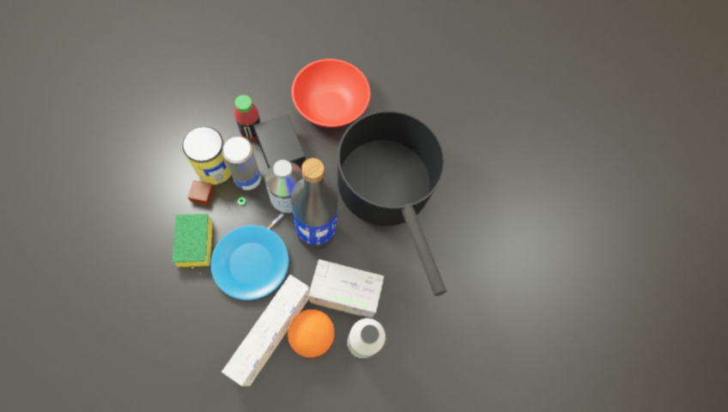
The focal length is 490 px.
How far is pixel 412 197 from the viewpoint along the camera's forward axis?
3.298ft

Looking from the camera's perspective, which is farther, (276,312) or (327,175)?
(327,175)

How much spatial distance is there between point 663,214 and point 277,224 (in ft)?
2.648

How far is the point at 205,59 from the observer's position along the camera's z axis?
1.087 meters

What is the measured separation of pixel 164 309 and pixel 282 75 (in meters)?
0.546

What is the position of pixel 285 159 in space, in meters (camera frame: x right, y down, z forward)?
(-0.151, -0.090, 0.942)

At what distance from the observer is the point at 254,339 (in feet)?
2.627

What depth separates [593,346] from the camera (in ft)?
3.058

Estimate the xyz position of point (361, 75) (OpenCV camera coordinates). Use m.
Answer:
(-0.005, -0.275, 1.038)

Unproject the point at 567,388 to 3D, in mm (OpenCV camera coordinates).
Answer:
(375, 335, 902)

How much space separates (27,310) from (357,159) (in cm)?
67.1

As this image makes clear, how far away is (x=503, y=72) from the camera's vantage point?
1135 millimetres

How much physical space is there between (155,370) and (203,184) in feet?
1.143

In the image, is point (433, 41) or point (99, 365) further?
point (433, 41)

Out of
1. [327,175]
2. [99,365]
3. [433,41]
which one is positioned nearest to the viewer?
[99,365]

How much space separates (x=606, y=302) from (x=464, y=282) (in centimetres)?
28.3

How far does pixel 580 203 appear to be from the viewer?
1034mm

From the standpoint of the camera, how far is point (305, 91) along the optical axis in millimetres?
1054

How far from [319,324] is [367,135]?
1.300ft

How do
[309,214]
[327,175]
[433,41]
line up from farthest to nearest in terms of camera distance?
[433,41], [327,175], [309,214]

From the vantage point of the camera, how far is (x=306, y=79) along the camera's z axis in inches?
41.38

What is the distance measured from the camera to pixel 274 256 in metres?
0.939
